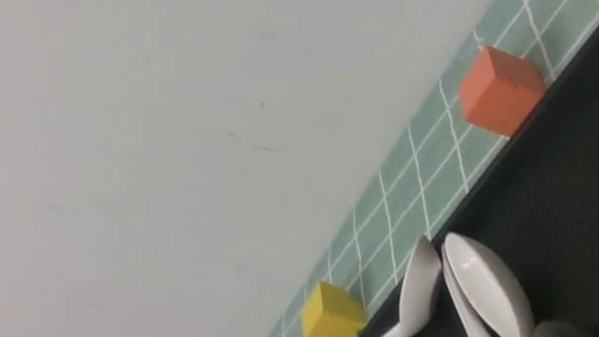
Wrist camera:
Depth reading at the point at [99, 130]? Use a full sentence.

The estimated depth of the point at [99, 130] from the camera is 700 millimeters.

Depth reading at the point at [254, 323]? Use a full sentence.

The estimated depth of the point at [254, 323] from the camera is 827 millimeters.

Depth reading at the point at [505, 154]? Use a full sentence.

The estimated depth of the point at [505, 154] from the camera is 487 millimeters.

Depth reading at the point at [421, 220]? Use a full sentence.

The estimated depth of the point at [421, 220] from the camera is 594 millimeters.

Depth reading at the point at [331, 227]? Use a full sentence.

The estimated depth of the point at [331, 227] from the camera is 758 millimeters.

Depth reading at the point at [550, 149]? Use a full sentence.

The estimated depth of the point at [550, 149] from the camera is 458 millimeters.

